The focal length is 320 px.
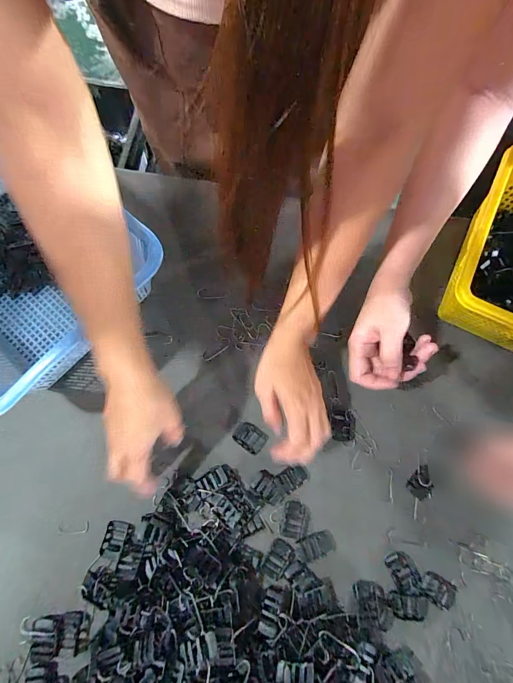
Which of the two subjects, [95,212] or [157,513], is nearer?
[95,212]

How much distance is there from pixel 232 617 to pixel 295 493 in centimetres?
13.5

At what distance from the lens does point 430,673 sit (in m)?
0.345

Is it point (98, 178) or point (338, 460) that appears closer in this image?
point (98, 178)

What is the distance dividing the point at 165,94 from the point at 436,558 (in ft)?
2.164

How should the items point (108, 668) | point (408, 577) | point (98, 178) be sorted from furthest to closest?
point (408, 577)
point (108, 668)
point (98, 178)

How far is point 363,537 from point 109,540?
0.293m

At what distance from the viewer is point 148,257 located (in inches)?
14.04

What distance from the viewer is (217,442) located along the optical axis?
15.69 inches

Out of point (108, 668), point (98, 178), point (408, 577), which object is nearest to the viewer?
point (98, 178)

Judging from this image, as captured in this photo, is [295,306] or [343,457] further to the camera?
[343,457]

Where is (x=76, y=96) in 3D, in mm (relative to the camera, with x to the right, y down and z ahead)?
(-130, -177, 232)

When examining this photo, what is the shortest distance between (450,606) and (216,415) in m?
0.342

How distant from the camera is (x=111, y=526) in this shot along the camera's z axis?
37.5 centimetres

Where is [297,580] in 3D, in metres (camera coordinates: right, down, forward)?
(0.046, 0.270, 0.362)

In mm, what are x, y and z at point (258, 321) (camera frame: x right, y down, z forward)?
(3, -27, 434)

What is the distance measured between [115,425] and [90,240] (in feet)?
0.564

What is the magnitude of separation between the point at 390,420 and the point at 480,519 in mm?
148

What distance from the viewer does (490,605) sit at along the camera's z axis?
0.364 m

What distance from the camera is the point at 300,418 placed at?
0.334 meters

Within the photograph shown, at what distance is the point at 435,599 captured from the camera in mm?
364

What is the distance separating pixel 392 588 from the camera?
0.363m

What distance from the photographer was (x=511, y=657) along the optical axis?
35.2 cm
